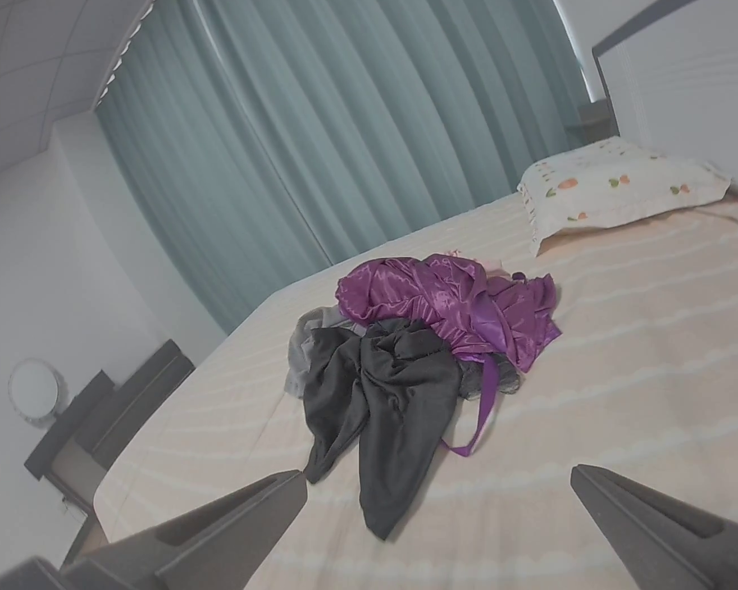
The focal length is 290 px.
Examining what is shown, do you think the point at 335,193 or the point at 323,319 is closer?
the point at 323,319

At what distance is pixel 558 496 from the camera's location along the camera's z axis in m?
0.163

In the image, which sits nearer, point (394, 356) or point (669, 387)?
point (669, 387)

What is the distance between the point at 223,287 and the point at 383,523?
264.6 centimetres

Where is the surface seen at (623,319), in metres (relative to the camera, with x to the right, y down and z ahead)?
(0.304, 0.022, 0.266)

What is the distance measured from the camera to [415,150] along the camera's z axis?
1.413m

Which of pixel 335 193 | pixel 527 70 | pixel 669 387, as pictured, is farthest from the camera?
pixel 335 193

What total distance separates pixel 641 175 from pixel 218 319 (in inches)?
124.65

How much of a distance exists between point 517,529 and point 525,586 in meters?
0.046

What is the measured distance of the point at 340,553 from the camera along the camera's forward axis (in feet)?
0.735

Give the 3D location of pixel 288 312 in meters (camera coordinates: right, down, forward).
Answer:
(-0.317, 0.067, 1.159)

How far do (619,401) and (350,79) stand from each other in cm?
170.0

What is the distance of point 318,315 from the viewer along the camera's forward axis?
541 mm

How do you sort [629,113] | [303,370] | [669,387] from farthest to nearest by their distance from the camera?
[629,113] → [303,370] → [669,387]

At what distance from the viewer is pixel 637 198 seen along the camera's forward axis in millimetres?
404

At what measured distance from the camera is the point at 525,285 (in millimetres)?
408

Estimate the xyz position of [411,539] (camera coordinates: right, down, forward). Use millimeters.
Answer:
(29, 215, 203)

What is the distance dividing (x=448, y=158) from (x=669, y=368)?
55.62 inches

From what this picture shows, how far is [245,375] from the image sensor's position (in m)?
0.816

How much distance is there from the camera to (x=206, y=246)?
2328 millimetres

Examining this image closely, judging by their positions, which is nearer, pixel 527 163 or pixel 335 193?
pixel 527 163

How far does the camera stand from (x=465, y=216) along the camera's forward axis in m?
1.112

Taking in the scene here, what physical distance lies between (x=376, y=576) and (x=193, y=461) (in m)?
0.551
